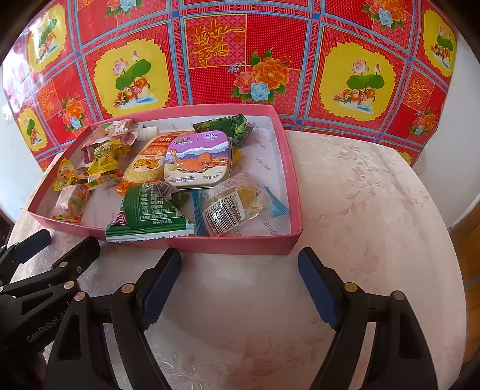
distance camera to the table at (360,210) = 14.0 centimetres
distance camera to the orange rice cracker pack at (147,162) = 14.4 centimetres
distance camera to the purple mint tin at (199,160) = 14.1 centimetres
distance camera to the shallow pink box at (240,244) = 10.2 centimetres
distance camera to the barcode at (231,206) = 12.5 centimetres
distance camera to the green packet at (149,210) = 9.2 centimetres
